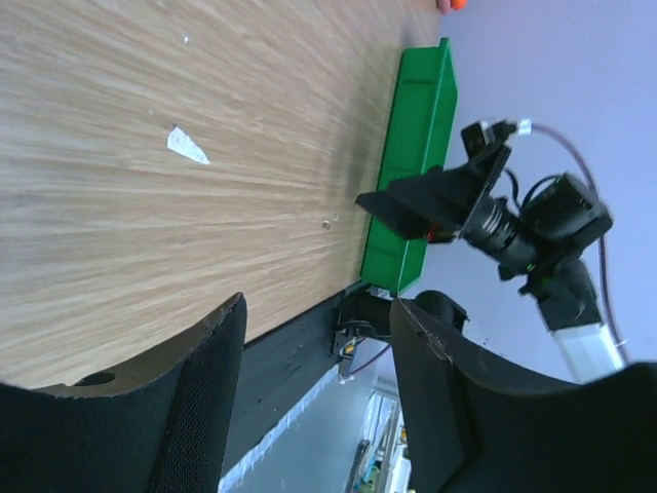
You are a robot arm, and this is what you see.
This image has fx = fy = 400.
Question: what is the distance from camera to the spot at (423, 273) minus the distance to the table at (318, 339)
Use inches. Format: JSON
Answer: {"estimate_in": 15.7}

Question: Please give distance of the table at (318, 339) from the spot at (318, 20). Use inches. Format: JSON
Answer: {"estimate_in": 13.1}

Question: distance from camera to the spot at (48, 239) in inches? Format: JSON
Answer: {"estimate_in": 6.2}

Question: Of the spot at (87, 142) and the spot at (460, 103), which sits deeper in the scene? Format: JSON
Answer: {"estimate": "spot at (460, 103)"}

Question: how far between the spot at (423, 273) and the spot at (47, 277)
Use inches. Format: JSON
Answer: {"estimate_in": 31.0}

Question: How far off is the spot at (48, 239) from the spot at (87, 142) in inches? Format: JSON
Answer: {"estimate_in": 1.7}

